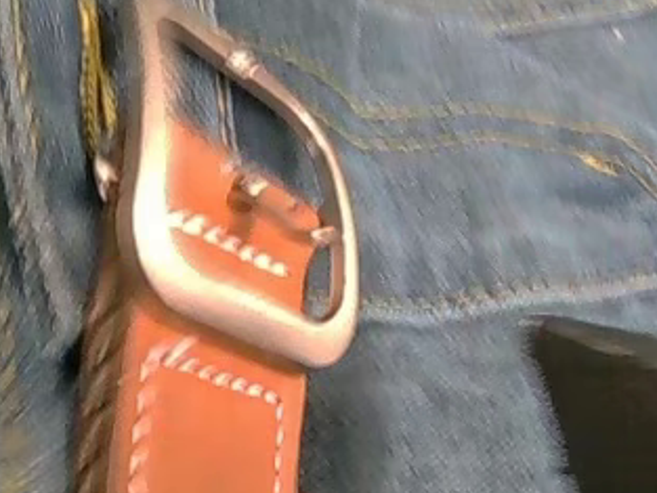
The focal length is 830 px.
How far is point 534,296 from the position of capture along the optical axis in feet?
0.498

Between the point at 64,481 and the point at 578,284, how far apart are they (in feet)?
0.349

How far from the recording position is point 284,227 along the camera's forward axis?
0.364ft

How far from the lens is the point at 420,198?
14.9cm

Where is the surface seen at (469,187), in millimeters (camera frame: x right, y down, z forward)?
(25, -11, 159)

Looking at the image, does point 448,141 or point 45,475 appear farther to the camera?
point 448,141

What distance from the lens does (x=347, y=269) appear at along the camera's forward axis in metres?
0.117

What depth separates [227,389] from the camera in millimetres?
98

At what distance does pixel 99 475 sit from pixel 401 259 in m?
0.070

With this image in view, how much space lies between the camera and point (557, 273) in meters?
0.158

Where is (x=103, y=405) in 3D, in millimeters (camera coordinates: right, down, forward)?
(-25, 17, 87)

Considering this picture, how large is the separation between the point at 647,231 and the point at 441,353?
0.066m

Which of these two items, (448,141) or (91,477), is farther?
(448,141)

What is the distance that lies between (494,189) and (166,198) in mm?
82

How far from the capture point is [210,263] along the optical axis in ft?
0.325

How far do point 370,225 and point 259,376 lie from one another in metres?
0.044

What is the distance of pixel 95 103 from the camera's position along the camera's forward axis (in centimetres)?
10.0

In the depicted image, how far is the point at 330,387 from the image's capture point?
121mm

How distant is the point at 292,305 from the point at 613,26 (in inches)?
6.09

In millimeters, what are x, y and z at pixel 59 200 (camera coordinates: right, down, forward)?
(-31, -6, 93)
